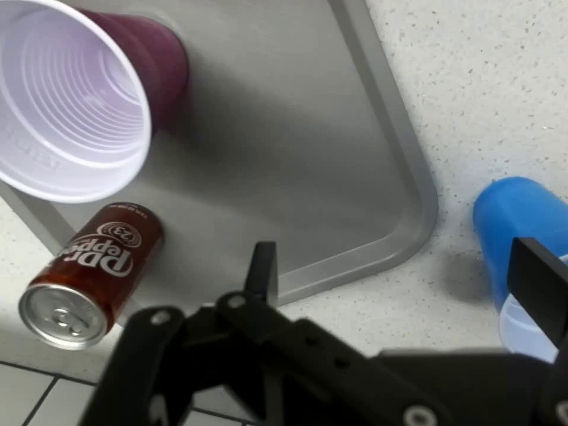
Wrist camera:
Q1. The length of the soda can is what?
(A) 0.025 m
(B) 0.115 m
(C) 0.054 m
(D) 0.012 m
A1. B

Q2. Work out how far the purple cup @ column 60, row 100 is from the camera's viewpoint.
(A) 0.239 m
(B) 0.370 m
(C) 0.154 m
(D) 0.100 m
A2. A

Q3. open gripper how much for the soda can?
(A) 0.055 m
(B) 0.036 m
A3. A

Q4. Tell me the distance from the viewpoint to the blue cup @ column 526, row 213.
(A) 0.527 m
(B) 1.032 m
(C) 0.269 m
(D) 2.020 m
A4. C

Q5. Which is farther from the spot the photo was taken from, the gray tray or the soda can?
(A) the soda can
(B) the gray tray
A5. B

